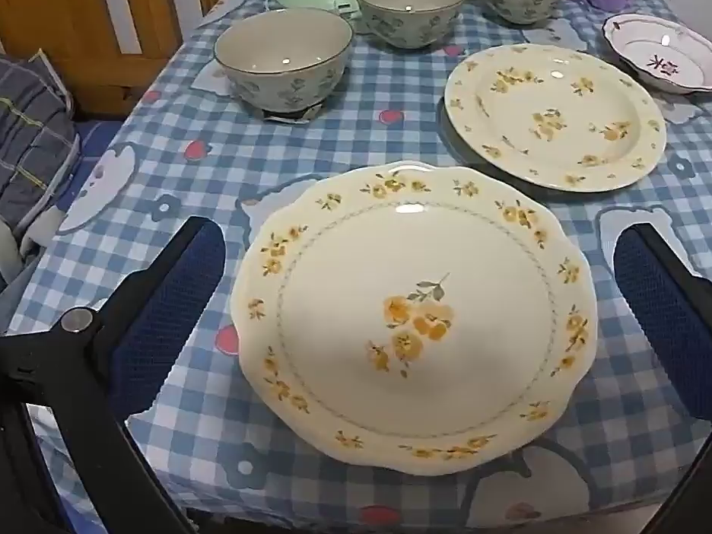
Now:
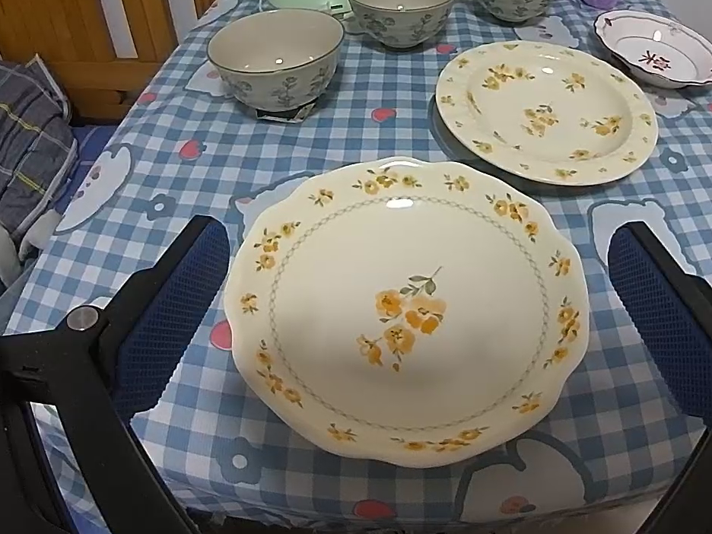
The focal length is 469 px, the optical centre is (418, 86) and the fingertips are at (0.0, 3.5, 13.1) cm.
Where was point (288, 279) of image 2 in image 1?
[295, 284]
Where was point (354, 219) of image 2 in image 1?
[361, 223]
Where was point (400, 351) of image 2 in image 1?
[407, 357]
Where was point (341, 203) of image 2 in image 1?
[348, 207]
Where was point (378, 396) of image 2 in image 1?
[385, 403]
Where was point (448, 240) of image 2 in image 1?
[456, 246]
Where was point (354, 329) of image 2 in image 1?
[362, 335]
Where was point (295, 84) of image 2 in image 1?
[303, 85]
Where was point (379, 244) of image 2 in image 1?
[387, 249]
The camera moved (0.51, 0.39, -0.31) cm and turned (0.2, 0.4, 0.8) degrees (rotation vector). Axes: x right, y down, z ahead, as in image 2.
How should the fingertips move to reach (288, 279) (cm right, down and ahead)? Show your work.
In image 1: (295, 284)
Lens distortion: too large to triangulate
Depth by eye: about 27.1 cm
Right of the camera: about -8.2 cm
Down from the camera: about 12.2 cm
From the fingertips = (right, down, depth) - fingertips = (-8.2, 12.2, 27.1) - (0.0, 3.5, 13.1) = (-8.2, 8.7, 14.0) cm
Would closing now pinch that exact spot? no
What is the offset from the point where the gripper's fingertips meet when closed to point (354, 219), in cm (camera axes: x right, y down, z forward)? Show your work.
In image 1: (361, 223)
Lens distortion: small
With the camera's turn undone = (361, 223) rotated by (-0.2, -0.4, -0.8) degrees = (360, 226)
Shift in y = 226 - 219 = 7 px, too small to triangulate
Depth by eye: about 31.6 cm
Right of the camera: about -4.5 cm
Down from the camera: about 9.3 cm
From the fingertips = (right, down, depth) - fingertips = (-4.5, 9.3, 31.6) - (0.0, 3.5, 13.1) = (-4.5, 5.8, 18.5) cm
Would closing now pinch that exact spot? no
